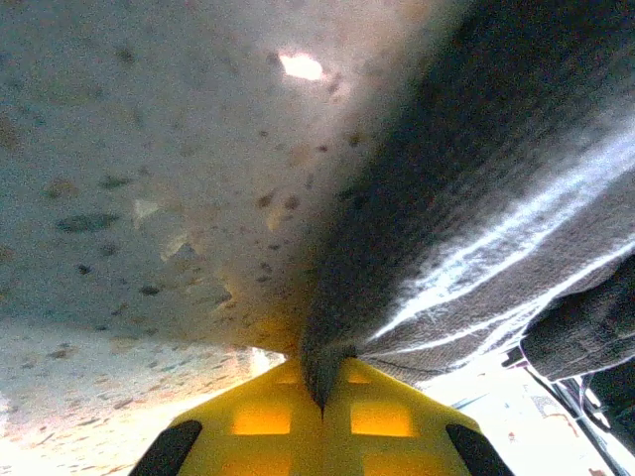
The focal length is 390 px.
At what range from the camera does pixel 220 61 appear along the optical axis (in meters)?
0.03

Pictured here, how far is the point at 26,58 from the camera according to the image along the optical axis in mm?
23

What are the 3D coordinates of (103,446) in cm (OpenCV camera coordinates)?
(-5.0, 4.9, 9.0)

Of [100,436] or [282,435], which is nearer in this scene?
[282,435]

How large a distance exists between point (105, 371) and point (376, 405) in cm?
4.6

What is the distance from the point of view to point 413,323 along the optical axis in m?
0.10

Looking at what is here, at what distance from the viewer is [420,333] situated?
0.10 metres

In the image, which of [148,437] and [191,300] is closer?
[191,300]

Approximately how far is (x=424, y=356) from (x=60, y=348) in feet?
0.40

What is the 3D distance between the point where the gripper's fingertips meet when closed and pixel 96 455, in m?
0.06

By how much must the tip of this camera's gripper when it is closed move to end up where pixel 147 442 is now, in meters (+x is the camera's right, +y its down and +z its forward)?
(-0.048, 0.022, 0.012)

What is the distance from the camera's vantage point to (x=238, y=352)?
76 millimetres

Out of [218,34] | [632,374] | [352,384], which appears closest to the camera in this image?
[218,34]

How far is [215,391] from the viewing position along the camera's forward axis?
0.09 meters

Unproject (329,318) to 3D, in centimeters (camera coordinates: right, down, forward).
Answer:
(0.2, 1.5, 7.1)

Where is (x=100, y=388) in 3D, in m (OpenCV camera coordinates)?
(-0.036, 0.025, 0.064)

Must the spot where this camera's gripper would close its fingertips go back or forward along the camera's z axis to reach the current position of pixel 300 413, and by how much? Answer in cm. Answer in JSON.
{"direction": "back", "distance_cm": 2.6}

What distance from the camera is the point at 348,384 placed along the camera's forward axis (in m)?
0.08

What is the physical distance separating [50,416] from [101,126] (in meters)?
0.06

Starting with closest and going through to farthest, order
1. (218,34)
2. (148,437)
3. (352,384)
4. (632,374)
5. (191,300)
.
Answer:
(218,34)
(191,300)
(352,384)
(148,437)
(632,374)

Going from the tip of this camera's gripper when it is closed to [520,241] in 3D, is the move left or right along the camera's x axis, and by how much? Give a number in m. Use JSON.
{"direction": "right", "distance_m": 0.036}

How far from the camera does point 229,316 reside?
0.06 metres

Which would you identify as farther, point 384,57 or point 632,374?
point 632,374

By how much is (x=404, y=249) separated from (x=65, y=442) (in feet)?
0.26

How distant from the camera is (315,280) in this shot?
0.06 meters

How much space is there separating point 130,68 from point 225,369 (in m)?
0.07
